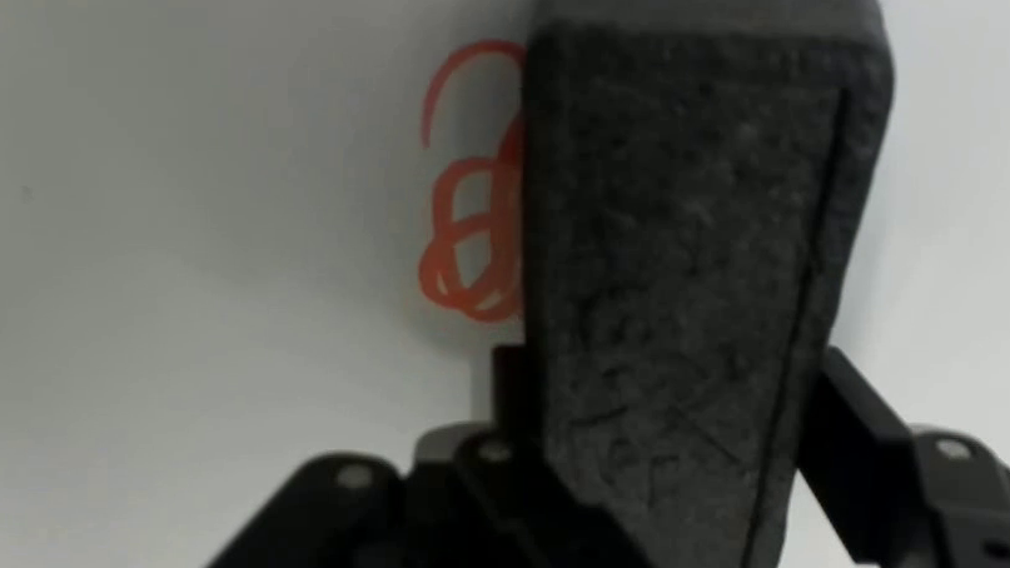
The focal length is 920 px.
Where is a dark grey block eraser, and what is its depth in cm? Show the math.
Position in the image: (688, 222)
Endpoints: (522, 244), (839, 299)
Size in the image = sqrt((839 - 522)**2 + (299 - 244)**2) = 322 px
Actual size ~ 4.8 cm
Distance = focal length * actual size / size in the image = 920 * 4.8 / 322 = 13.7 cm
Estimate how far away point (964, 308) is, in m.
0.166
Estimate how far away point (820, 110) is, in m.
0.125
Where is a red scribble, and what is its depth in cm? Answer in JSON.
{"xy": [473, 248], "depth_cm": 16.6}
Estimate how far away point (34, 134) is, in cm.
16.0
